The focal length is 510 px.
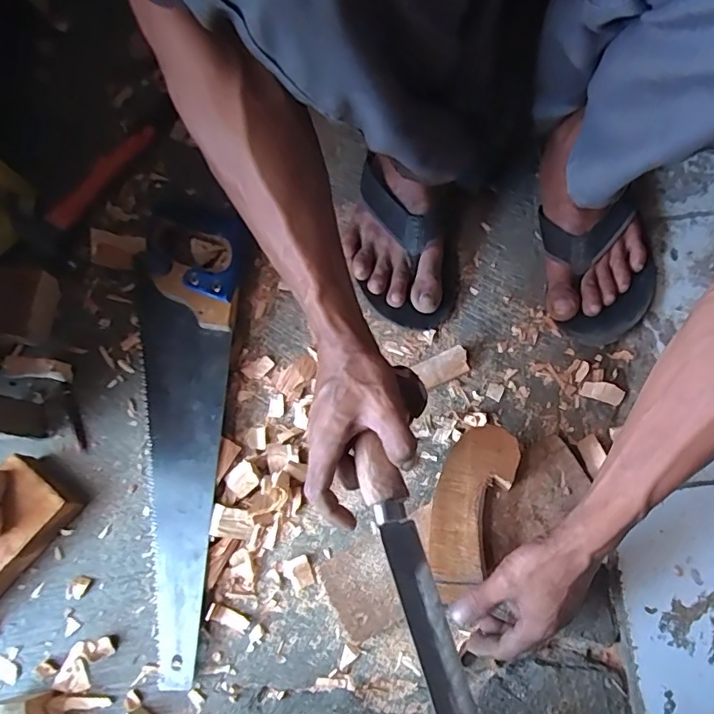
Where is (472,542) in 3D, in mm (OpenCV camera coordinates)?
(106, 168, 430)

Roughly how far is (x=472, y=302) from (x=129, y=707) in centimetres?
52.8

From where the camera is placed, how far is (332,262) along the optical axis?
0.41 meters

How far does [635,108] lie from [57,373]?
1.911 feet

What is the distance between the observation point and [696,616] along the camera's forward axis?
0.41 m

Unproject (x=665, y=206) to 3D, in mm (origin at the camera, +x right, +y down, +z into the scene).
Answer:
(349, -167, 557)

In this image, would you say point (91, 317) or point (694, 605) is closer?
point (694, 605)

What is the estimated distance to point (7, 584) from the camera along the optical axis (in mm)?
525

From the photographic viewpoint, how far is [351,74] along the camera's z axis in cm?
28.5

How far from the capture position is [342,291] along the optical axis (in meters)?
0.41

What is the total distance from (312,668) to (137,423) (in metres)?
0.31

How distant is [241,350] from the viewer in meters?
0.58

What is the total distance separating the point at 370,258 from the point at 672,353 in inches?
12.69

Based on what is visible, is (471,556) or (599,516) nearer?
(599,516)

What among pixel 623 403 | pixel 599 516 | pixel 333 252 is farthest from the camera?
pixel 623 403

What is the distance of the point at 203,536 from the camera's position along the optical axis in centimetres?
50.8

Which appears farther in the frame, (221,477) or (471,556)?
(221,477)

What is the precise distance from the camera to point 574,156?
408 millimetres

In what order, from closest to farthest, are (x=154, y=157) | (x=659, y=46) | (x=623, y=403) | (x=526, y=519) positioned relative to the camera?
(x=659, y=46) < (x=526, y=519) < (x=623, y=403) < (x=154, y=157)

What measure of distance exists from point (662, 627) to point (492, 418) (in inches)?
10.34

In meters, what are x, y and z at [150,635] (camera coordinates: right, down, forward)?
(-0.197, 0.274, 0.498)

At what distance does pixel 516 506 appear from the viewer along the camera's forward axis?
463 millimetres

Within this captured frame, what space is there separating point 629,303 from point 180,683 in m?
0.58
